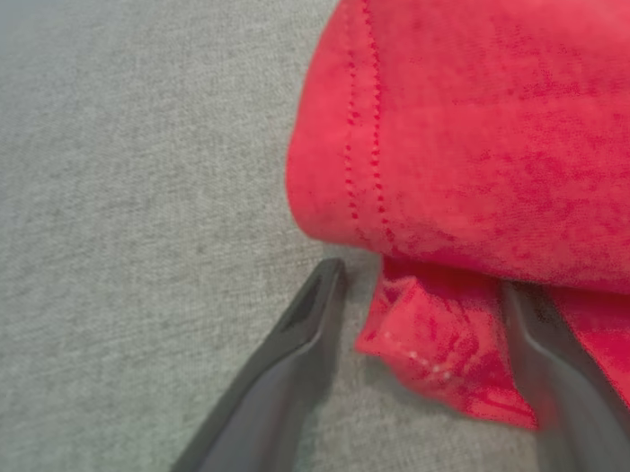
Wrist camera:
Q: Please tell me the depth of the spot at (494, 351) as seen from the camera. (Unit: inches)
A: 3.1
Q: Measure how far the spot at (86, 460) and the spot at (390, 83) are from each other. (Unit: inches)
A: 3.6
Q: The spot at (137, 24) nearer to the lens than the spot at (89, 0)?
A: yes
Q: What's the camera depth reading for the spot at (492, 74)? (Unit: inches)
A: 2.8
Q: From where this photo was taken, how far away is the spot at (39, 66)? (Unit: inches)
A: 7.5
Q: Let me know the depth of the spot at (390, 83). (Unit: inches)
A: 3.1
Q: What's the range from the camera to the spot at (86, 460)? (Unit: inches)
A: 3.6
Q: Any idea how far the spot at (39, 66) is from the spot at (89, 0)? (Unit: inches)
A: 2.2
